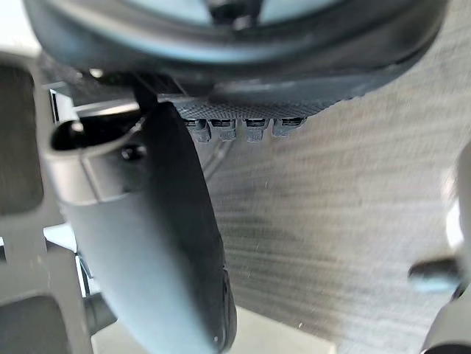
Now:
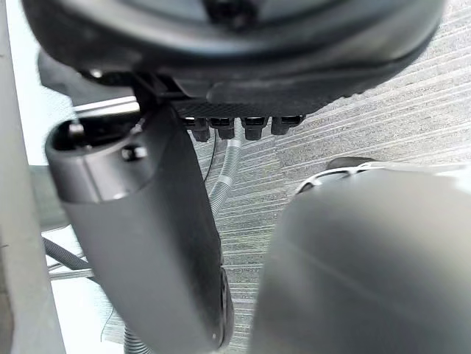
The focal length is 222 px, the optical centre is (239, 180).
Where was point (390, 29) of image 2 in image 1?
on the gripper
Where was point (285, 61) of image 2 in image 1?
on the gripper
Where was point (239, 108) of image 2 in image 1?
on the gripper
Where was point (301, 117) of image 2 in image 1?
on the gripper
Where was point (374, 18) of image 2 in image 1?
on the gripper
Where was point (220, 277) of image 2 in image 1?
on the gripper
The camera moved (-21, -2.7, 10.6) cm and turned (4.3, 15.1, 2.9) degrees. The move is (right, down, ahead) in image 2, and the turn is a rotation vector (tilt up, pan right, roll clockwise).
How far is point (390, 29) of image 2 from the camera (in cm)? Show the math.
Same point in image 1: it moves with the camera, so can't triangulate
Depth by eye: about 4.3 cm
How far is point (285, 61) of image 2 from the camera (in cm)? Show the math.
Same point in image 1: it moves with the camera, so can't triangulate
Depth by eye: about 4.5 cm
